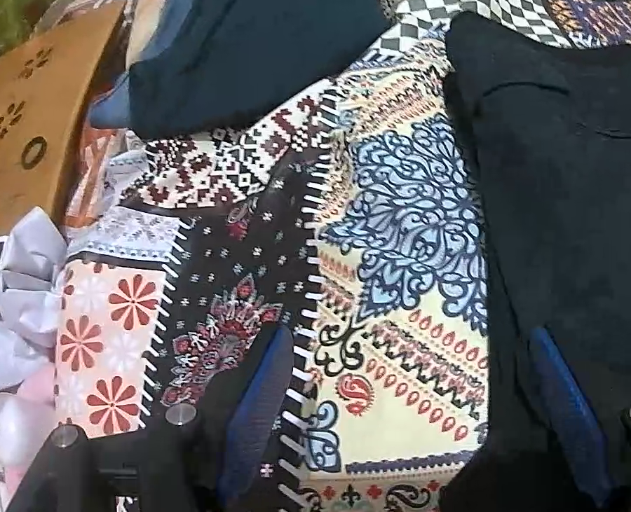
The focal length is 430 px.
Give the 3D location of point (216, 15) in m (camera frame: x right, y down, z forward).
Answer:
(-0.113, -0.240, 0.388)

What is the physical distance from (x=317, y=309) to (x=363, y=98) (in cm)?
15.6

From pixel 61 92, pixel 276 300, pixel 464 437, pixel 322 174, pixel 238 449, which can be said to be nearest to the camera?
pixel 238 449

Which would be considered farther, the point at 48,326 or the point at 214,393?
the point at 48,326

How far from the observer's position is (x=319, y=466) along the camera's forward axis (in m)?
0.143

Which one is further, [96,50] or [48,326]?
[96,50]

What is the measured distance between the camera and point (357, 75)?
0.281 metres

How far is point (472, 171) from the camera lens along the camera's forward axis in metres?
0.194

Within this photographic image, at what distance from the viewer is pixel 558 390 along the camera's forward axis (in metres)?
0.083

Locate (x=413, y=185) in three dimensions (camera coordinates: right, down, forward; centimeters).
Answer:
(4.4, -3.2, 19.2)

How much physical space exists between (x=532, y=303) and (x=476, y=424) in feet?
0.153

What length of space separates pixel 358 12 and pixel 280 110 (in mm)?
155

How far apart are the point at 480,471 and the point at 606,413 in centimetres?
5.9

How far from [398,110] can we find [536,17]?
202mm

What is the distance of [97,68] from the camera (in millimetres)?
527

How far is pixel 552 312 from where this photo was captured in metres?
0.130

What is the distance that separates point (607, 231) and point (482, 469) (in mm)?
100

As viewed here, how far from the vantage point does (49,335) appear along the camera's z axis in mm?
362

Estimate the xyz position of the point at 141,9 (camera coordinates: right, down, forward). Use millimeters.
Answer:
(-283, -355, 539)

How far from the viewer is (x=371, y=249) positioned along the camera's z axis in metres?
0.184

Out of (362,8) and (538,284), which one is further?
(362,8)

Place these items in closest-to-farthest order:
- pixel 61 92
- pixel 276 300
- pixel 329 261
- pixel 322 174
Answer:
pixel 329 261, pixel 276 300, pixel 322 174, pixel 61 92

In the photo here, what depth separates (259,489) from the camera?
0.151m
